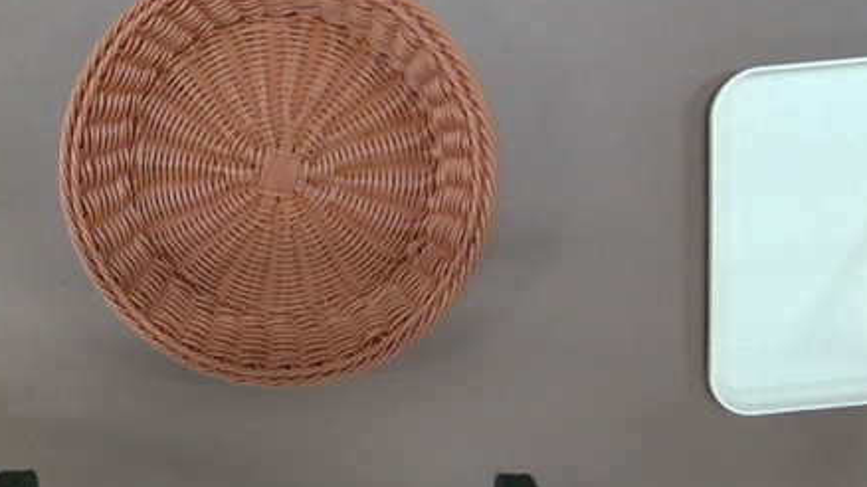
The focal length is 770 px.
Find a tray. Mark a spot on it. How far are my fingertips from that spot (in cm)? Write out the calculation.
Where the fingertips would meet: at (273, 484), depth ≈ 16.3 cm
Tray: at (800, 248), depth ≈ 57.5 cm
Ahead = object depth - fingertip depth = 57.5 - 16.3 = 41.2 cm
Right of the fingertips ≈ 36.7 cm
Down from the fingertips ≈ -4.5 cm
Straight-line distance = √(ahead² + right² + down²) = √(41.2² + 36.7² + (-4.5)²) = 55.4 cm
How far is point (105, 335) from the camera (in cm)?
59.5
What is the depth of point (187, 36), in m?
0.527
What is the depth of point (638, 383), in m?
0.599
